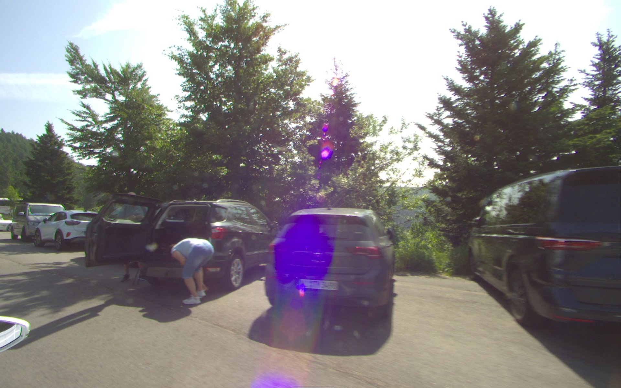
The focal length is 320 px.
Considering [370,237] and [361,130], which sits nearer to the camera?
[370,237]

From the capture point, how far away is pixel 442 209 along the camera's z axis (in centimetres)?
1218

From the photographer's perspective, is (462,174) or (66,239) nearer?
(462,174)

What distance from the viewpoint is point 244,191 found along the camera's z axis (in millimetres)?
12347

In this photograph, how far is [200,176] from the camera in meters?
11.5

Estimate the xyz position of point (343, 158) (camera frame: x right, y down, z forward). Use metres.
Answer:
(1.72, -2.12, 17.04)

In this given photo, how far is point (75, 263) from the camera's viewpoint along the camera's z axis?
863cm

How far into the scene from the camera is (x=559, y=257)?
128 inches

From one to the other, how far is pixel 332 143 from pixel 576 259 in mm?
12576

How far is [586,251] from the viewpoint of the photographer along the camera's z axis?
320 centimetres

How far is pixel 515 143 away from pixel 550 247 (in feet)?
27.0

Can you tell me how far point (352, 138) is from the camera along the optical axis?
624 inches

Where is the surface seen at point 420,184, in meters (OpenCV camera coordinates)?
(4.57, -0.62, 13.27)

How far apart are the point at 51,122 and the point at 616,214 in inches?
1988

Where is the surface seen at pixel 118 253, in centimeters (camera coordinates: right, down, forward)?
(-303, 80, 501)

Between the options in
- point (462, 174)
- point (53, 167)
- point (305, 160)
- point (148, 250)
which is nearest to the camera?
point (148, 250)

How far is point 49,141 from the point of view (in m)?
37.9

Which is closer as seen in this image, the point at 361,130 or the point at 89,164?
the point at 361,130

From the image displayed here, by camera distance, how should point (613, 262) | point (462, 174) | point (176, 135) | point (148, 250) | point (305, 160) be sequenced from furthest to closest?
point (176, 135), point (305, 160), point (462, 174), point (148, 250), point (613, 262)

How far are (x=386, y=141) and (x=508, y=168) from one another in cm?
511

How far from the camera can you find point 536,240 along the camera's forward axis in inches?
145

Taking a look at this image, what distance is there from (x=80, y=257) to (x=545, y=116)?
14.3 meters

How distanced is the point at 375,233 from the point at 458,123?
7967 mm
